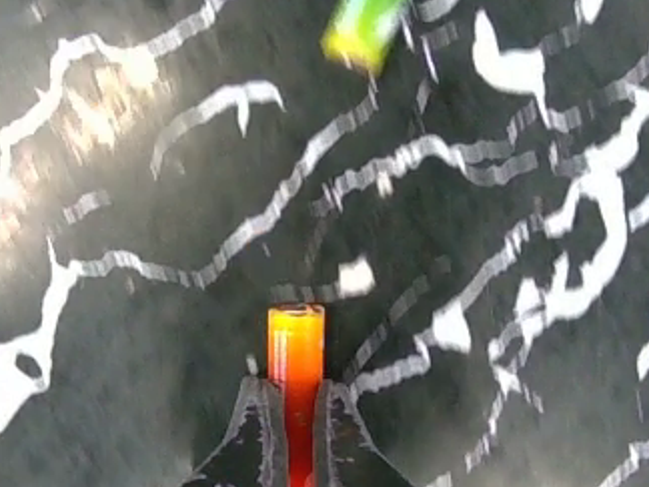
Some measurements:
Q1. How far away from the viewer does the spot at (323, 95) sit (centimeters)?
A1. About 14.7 cm.

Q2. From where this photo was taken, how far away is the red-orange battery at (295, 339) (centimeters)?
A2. About 14.2 cm.

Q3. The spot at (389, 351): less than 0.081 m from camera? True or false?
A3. False.

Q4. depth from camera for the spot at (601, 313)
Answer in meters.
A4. About 0.151 m.

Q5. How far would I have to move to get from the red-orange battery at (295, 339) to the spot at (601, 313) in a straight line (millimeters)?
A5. About 60 mm.

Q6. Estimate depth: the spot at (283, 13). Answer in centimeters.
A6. About 14.5 cm.

